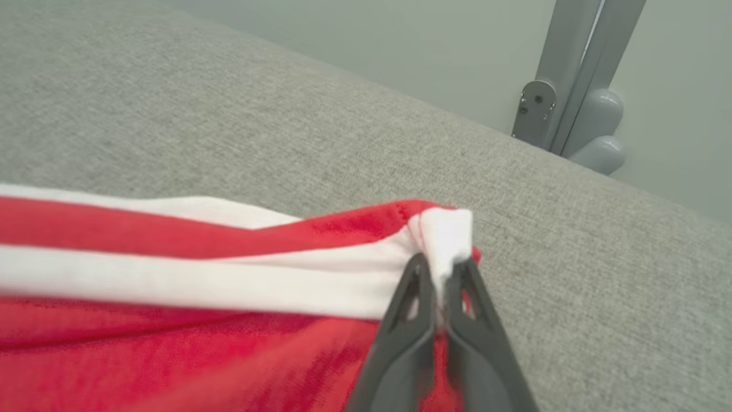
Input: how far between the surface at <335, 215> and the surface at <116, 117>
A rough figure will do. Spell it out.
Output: eight centimetres
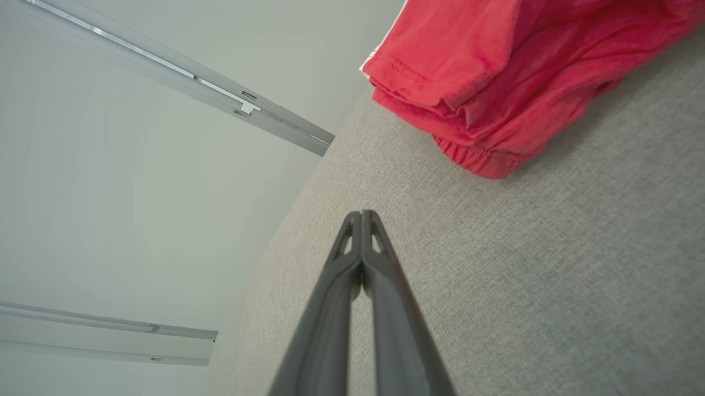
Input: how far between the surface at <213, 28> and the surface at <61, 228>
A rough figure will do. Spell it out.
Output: fifty-five centimetres
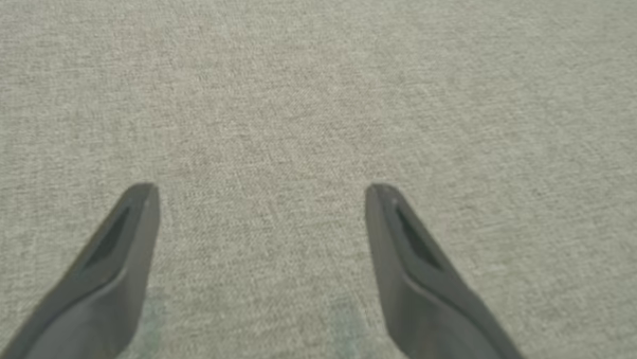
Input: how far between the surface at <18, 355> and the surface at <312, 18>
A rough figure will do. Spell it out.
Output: eighteen centimetres
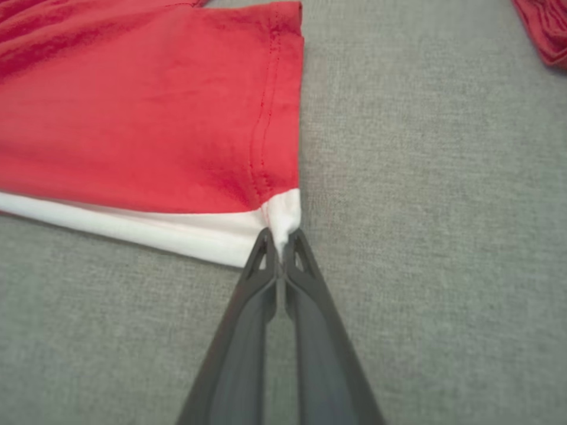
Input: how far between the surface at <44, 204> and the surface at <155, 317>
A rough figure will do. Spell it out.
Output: eight centimetres
